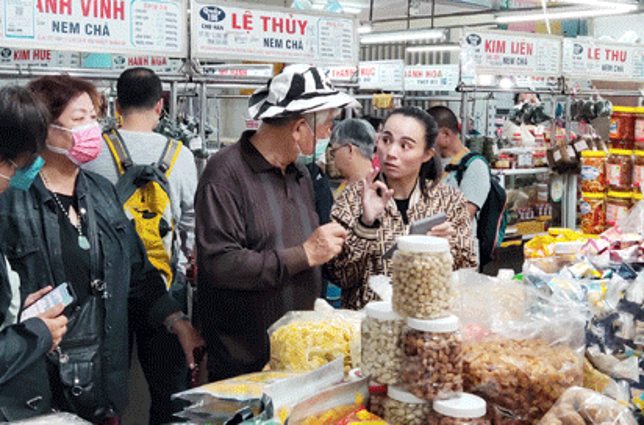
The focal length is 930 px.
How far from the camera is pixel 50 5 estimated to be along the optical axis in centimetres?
476

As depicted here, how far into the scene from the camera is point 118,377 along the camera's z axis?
9.69 ft

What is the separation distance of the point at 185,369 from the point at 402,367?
2222 mm

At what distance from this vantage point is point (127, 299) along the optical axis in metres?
3.12

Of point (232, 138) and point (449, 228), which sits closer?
point (449, 228)

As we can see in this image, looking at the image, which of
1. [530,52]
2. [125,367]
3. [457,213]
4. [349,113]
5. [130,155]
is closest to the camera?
[125,367]

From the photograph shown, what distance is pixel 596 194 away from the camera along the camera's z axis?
6407 mm

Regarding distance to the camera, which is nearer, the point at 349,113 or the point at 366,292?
the point at 366,292

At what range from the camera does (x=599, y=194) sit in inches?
252

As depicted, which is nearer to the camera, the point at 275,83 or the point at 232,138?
the point at 275,83

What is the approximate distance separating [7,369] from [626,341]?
1608 millimetres

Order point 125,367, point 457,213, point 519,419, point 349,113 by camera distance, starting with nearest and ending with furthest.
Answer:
point 519,419
point 125,367
point 457,213
point 349,113

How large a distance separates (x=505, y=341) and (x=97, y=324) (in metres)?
1.35

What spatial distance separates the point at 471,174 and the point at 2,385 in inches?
152

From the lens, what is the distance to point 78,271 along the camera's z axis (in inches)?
113

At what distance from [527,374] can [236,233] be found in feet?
4.45

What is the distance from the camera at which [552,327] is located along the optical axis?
86.3 inches

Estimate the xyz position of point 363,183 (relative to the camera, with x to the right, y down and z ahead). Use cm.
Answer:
(14, -10, 326)

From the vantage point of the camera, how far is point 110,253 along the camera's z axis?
2950mm

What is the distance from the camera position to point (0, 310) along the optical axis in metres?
2.30

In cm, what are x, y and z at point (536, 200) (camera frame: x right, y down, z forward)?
(220, -12, 958)

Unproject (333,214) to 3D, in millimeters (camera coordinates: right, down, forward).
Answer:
(42, 9, 3376)

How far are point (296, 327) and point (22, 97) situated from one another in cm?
89
